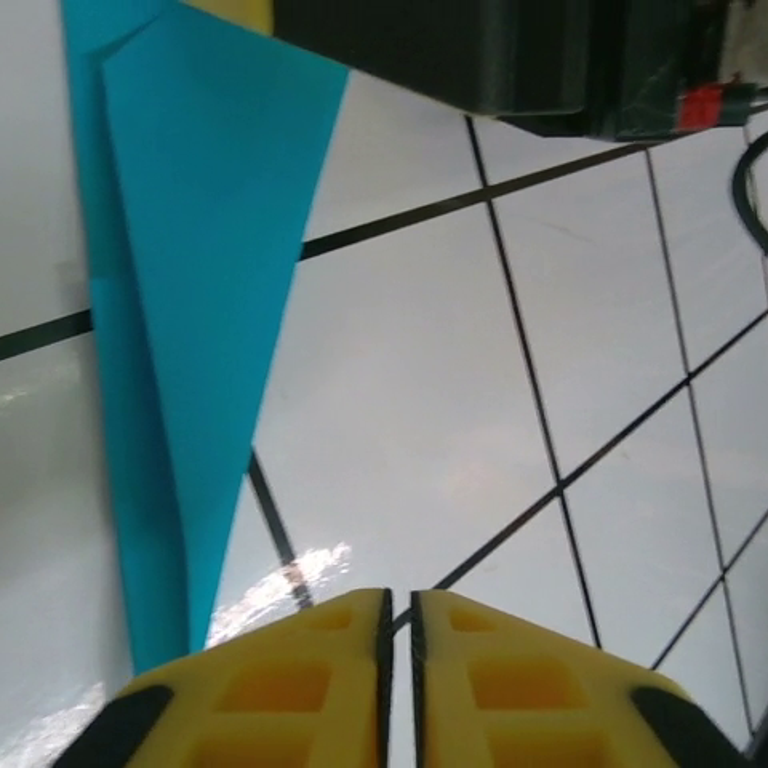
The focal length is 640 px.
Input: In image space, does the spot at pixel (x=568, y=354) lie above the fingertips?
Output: Yes.
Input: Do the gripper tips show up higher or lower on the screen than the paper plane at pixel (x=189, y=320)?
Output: The gripper tips are lower in the photo.
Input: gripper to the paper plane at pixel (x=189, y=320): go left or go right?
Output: Left!
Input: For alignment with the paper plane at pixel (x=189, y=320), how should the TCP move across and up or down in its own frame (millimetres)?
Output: You'd move 44 mm to the left and 26 mm up.
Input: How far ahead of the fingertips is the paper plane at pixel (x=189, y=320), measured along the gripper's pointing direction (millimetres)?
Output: Something like 55 mm.
